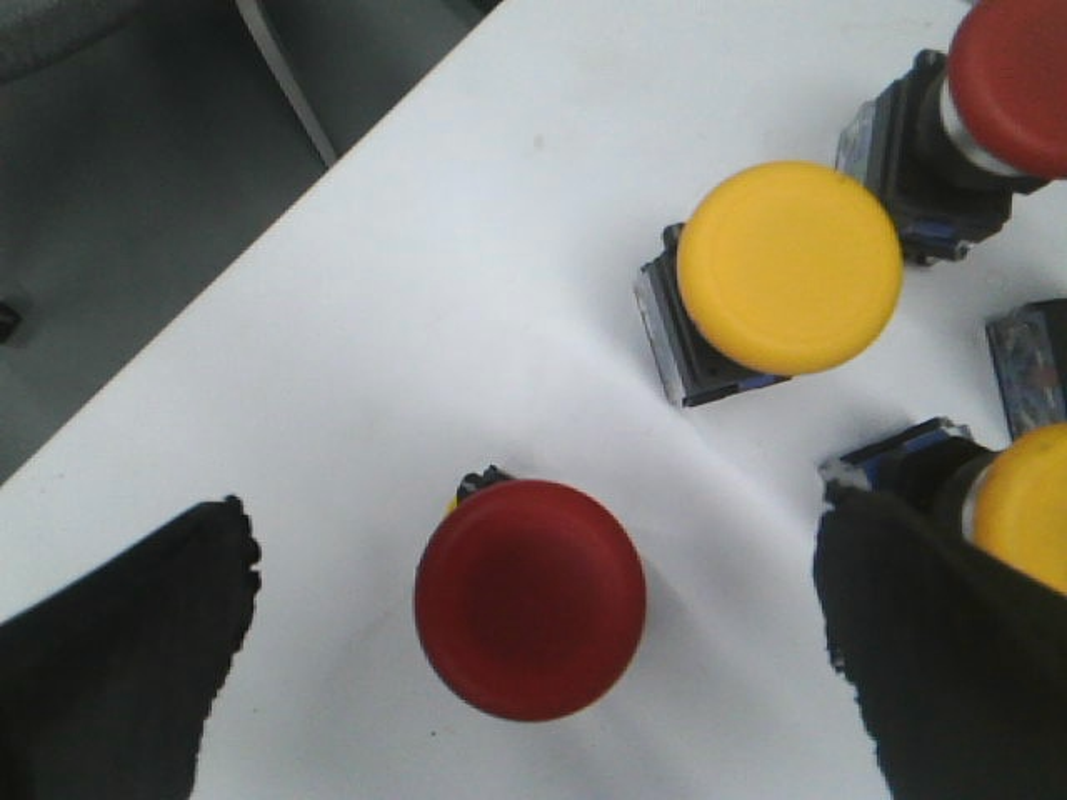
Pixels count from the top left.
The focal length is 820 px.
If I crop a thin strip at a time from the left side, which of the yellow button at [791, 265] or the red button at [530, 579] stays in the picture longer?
the yellow button
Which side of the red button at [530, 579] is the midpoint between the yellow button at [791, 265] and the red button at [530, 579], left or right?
right
